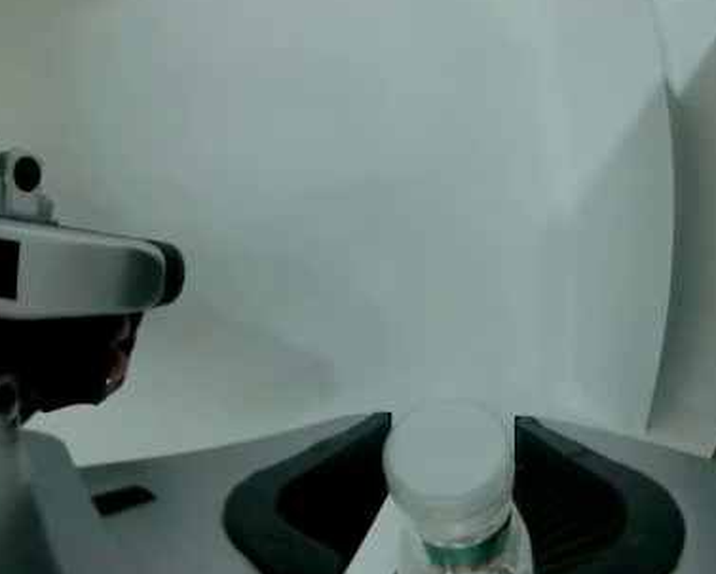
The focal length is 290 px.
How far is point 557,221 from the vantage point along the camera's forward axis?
31.9 centimetres

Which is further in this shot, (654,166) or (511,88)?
(511,88)

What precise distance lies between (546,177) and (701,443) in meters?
0.450

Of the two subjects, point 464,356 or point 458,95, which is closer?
point 458,95

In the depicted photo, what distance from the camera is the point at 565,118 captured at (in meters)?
0.272

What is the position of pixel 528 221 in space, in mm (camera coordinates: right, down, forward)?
(207, -84, 306)

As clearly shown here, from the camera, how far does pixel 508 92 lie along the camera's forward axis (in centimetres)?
26.6

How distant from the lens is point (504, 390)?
0.340 meters

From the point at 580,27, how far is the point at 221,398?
0.564m

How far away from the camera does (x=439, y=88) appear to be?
0.249m

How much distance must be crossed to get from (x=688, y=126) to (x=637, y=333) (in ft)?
0.924

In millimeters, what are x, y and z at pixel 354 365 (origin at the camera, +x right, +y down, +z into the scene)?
(-5, 76, 280)

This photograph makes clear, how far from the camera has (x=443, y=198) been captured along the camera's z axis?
27.3 centimetres

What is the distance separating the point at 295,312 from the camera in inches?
10.15

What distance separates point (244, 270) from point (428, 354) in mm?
196

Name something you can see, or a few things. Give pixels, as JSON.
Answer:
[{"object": "white cap", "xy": [451, 468]}]

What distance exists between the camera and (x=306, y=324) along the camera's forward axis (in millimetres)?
262

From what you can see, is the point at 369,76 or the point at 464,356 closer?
the point at 369,76
